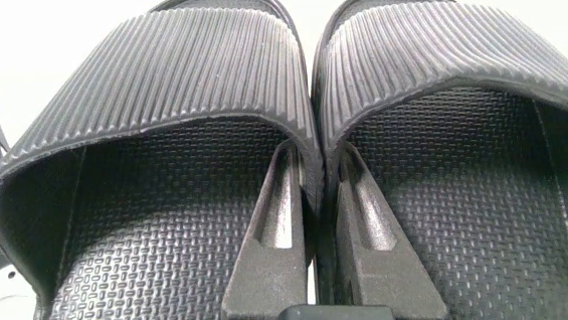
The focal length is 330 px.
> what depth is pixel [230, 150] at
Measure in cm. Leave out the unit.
13.1
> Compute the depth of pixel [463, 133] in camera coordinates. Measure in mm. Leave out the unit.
128
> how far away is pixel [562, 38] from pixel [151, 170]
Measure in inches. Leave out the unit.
18.1
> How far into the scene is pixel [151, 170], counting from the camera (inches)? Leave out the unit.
5.1
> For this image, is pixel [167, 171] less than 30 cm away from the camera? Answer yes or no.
Yes.
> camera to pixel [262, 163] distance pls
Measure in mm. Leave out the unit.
127
